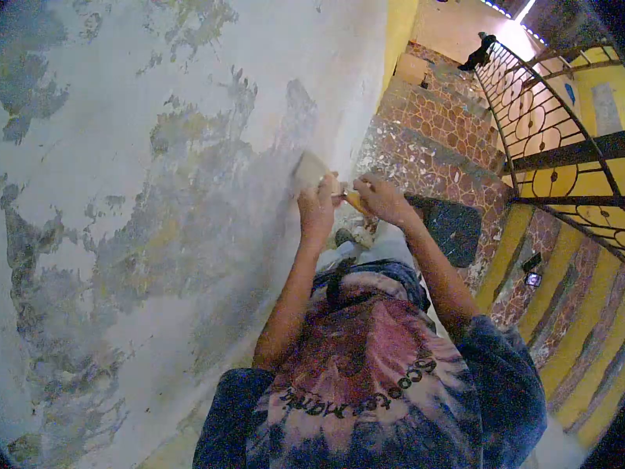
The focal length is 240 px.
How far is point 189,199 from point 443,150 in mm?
1552

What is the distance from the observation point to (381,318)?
325 mm

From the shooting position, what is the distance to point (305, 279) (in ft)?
1.268

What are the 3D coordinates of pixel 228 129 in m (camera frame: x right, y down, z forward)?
(-0.072, -0.092, 0.187)

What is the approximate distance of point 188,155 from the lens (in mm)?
154

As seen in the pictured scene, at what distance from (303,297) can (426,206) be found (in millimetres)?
1151

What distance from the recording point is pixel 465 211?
4.088 ft

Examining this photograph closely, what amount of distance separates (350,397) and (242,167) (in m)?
0.266

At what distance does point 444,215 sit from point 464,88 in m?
1.835

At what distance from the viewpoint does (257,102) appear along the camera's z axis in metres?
0.204

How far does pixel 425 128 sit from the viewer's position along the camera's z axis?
136.9cm

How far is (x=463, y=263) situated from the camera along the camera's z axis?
50.23 inches

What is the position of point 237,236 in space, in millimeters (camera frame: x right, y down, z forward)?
(-97, 3, 301)

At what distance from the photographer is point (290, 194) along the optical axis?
421mm

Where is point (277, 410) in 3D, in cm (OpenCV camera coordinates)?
(-3.3, 18.8, 20.4)

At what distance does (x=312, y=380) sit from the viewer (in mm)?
238
